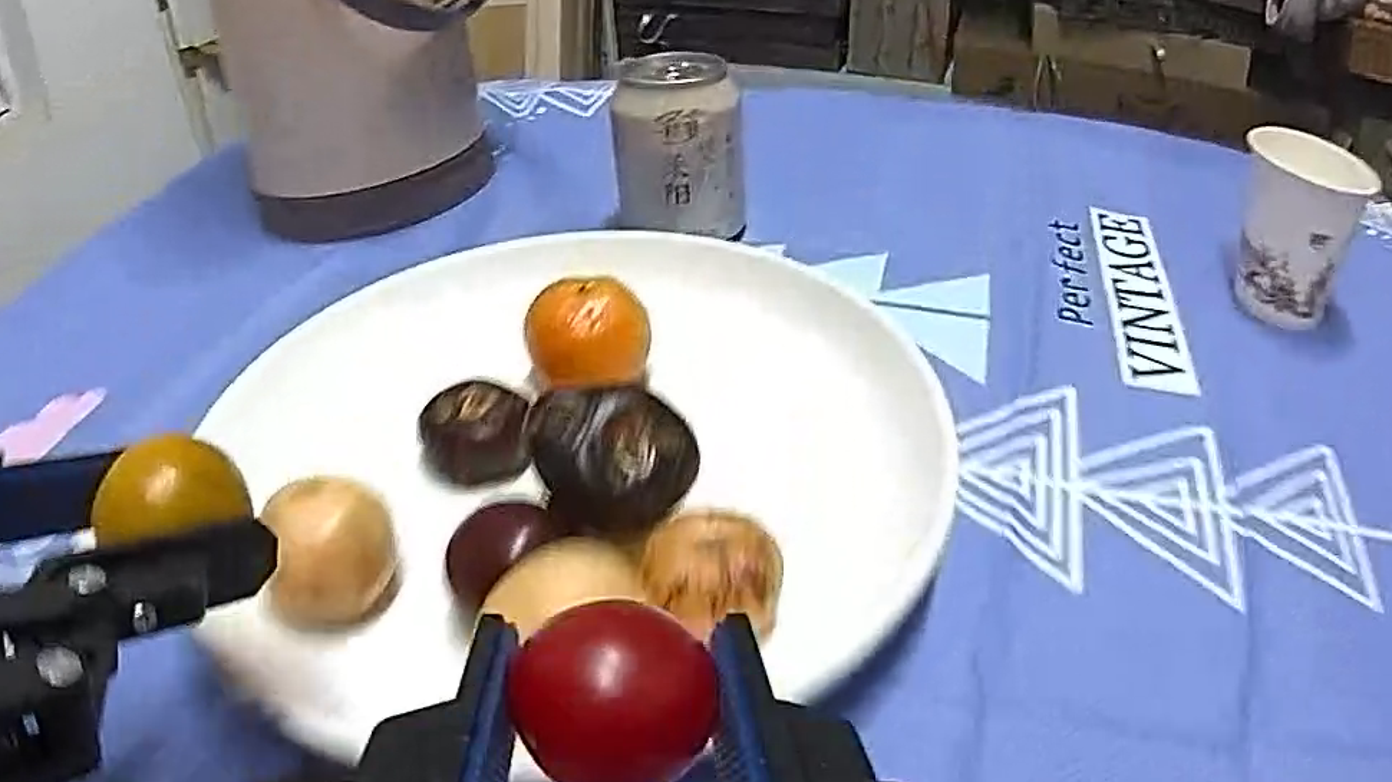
Does the red tomato seen at 610,688 surpass 5.4 cm in width?
(a) Yes (b) No
Answer: (b)
Can you tell me which is farther away, the red tomato seen at 610,688 or the white oval plate?
(a) the white oval plate (b) the red tomato
Answer: (a)
Estimate the camera's range to the paper cup.
(a) 124.1 cm (b) 47.0 cm (c) 76.4 cm (d) 28.9 cm
Answer: (d)
